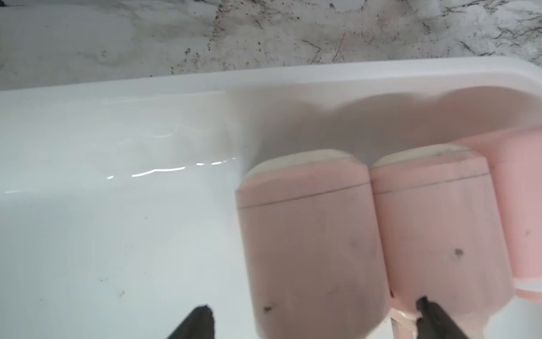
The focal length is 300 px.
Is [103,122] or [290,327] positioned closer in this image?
[290,327]

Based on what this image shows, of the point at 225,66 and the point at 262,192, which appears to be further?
the point at 225,66

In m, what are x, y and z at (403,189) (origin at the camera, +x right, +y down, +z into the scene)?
(0.052, 0.007, 0.112)

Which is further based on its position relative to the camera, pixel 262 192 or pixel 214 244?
pixel 214 244

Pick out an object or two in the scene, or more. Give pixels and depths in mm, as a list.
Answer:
- boxed sharpener [315, 257]: 101 mm
- white box [81, 89]: 121 mm

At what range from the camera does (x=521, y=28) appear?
223 millimetres

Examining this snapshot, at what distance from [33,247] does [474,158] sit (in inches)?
8.55

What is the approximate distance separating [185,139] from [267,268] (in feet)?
0.274

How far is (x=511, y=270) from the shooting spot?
0.110 meters

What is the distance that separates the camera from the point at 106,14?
0.203 meters

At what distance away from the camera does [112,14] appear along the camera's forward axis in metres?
0.203

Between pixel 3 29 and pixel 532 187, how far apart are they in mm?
294

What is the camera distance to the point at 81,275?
17.9cm

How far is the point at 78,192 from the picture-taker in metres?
0.178

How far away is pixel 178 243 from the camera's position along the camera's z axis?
18.4cm

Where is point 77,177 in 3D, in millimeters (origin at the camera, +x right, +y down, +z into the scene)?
(-98, 3, 172)

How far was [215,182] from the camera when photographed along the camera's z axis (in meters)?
0.187

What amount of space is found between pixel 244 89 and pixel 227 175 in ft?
0.235
